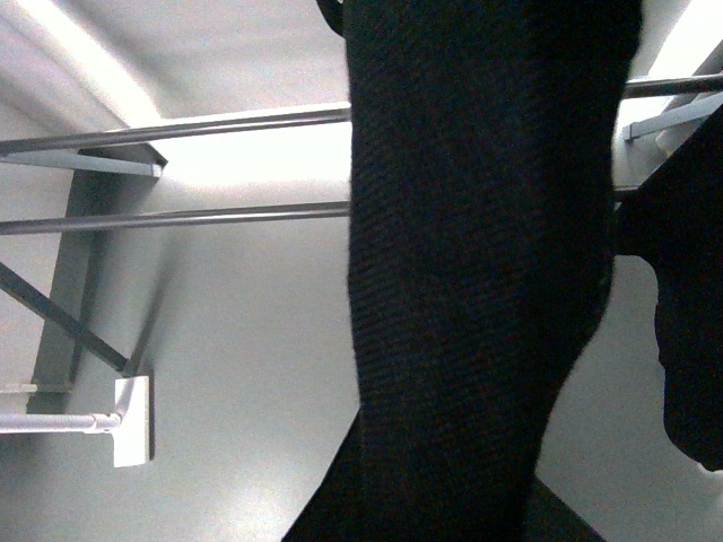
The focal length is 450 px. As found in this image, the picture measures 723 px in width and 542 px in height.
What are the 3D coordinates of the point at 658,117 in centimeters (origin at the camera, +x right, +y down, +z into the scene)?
(69.8, -37.5, 105.1)

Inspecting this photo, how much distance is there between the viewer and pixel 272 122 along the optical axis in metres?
0.836

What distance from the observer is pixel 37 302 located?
39.34 inches

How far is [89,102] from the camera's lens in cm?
120.9

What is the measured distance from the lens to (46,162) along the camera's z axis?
3.405 ft

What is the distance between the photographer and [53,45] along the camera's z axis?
1.024 meters

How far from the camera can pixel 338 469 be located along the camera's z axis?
0.069m

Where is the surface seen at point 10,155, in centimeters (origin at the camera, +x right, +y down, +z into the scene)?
(-70.8, -24.5, 89.8)

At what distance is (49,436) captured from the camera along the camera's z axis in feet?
4.339

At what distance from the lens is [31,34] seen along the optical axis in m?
0.981

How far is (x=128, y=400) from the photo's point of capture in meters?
1.286

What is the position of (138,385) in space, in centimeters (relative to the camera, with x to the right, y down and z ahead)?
(-64.7, 31.5, 129.2)
